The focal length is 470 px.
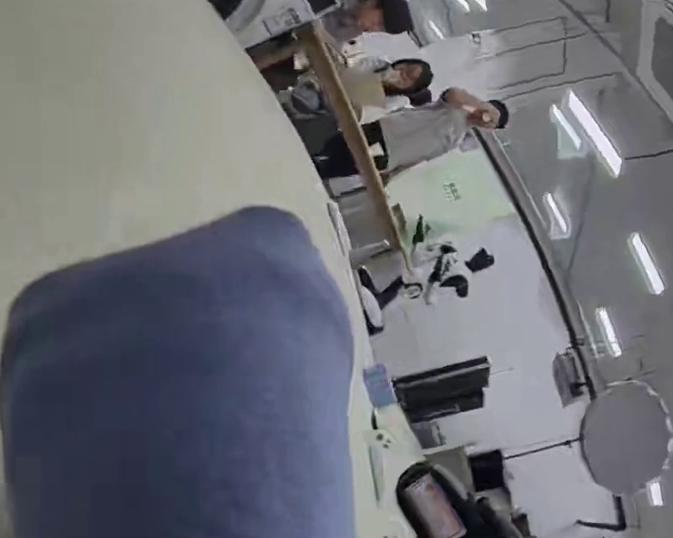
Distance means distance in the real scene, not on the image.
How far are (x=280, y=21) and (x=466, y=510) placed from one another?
59.09 inches

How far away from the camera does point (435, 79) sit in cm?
676.5

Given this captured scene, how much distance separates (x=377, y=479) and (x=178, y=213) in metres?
0.612

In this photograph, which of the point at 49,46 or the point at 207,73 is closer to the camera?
the point at 49,46

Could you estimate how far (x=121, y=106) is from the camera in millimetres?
301

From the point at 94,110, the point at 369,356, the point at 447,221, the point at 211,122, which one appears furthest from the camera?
the point at 447,221

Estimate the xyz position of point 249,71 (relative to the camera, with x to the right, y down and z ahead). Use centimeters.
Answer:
(-15.3, -40.5, 91.6)

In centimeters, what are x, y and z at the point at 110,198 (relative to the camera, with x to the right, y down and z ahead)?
(-12.4, -4.4, 24.8)

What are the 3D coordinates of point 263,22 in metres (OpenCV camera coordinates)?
(-0.180, -0.786, 1.399)

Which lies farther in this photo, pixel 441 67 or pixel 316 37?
pixel 441 67

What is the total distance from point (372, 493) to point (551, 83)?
7.742 metres

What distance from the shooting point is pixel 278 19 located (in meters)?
1.398

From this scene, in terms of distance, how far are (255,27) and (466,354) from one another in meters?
4.602

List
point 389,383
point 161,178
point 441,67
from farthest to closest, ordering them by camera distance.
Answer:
1. point 441,67
2. point 389,383
3. point 161,178

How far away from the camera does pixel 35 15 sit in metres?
0.229

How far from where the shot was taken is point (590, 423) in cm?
318.3

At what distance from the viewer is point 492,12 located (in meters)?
7.009

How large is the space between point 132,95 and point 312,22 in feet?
4.323

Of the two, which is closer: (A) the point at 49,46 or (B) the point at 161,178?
(A) the point at 49,46

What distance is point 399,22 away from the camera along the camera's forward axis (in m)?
2.201

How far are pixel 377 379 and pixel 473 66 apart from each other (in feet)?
22.144

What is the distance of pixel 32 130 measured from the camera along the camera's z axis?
197mm

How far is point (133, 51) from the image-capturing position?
36.0 centimetres
